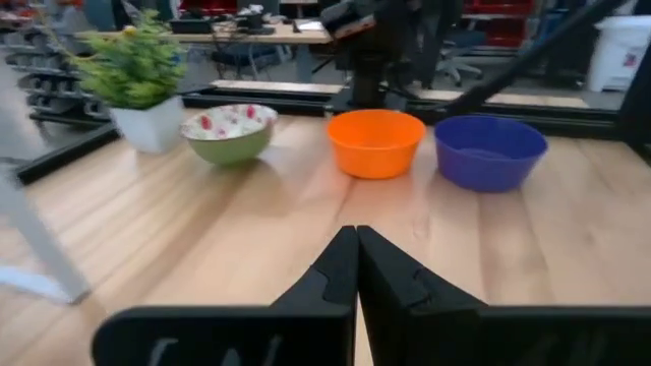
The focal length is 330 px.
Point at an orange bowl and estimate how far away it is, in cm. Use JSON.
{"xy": [376, 135], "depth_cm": 44.4}
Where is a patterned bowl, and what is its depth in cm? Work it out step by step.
Position in the image: (231, 141)
Endpoints: (182, 134), (271, 134)
Span in pixels = 271 - 182 = 89 px
Real span: about 10.8 cm
Distance from the camera = focal length * real span / span in pixels = 330 * 10.8 / 89 = 40.0 cm
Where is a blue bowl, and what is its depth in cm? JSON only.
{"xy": [491, 148], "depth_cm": 41.1}
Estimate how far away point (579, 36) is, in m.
0.407
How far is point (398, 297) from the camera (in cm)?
6.2
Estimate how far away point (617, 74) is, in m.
2.858
